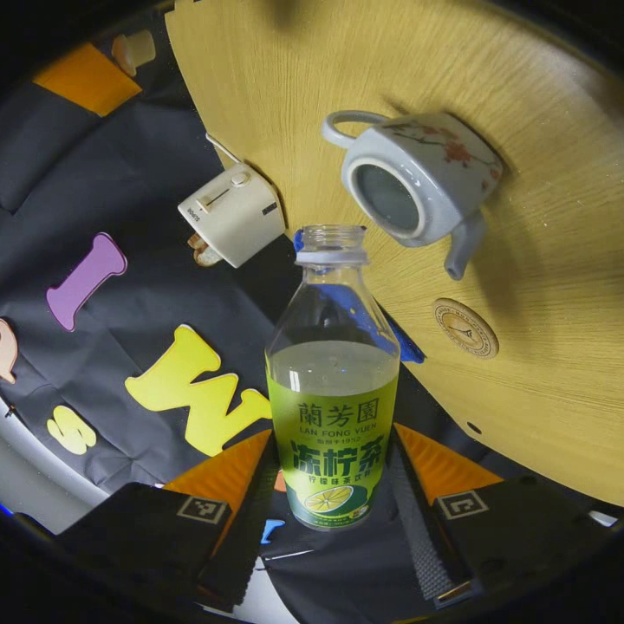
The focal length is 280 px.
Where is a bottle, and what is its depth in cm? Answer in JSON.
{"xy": [334, 352], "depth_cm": 10.1}
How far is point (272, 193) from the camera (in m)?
0.39
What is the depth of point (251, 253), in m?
0.52
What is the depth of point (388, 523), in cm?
68.2
